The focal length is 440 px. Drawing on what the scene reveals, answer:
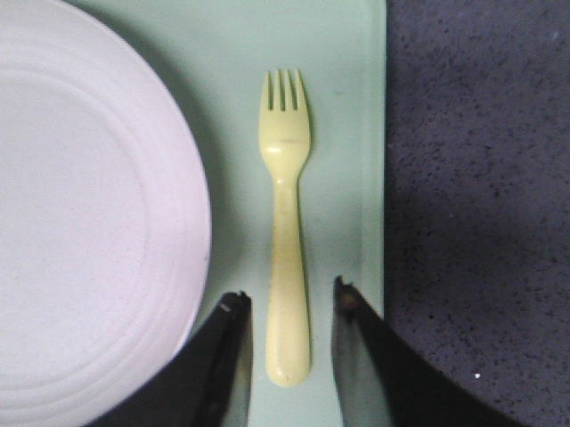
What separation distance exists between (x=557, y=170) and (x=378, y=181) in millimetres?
89

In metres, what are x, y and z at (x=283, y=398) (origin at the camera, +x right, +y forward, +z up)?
(0.001, 0.218, -0.097)

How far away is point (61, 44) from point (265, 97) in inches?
3.88

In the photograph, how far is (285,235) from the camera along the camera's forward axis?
0.218m

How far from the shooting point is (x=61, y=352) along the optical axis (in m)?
0.222

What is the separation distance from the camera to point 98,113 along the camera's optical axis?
0.734 feet

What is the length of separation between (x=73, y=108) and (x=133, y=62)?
0.164 ft

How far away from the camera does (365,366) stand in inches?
3.10

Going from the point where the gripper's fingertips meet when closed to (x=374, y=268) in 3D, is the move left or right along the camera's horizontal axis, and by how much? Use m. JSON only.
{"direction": "right", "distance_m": 0.042}

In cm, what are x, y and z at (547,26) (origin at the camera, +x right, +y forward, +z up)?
(13.2, 22.0, 8.8)

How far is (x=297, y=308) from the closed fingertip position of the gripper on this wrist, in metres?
0.101

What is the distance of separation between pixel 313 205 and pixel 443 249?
67 millimetres

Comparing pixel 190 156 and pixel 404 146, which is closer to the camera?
pixel 190 156

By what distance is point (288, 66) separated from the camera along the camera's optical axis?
0.733 ft

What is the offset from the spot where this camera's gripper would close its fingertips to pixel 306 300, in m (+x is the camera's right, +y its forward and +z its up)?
(0.009, 0.103, -0.017)

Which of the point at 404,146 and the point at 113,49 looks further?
the point at 404,146

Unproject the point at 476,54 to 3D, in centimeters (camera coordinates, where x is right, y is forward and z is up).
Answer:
(9.7, 22.2, 7.4)

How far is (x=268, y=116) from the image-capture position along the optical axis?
0.219m

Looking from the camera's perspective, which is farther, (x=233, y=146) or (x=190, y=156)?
(x=233, y=146)

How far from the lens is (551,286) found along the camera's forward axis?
0.706ft

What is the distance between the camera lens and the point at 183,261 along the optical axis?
214mm

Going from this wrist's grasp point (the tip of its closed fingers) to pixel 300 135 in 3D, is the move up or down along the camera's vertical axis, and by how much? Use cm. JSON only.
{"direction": "up", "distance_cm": 6.5}

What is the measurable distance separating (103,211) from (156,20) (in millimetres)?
101

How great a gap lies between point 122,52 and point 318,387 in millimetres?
182

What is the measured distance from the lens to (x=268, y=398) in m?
0.218
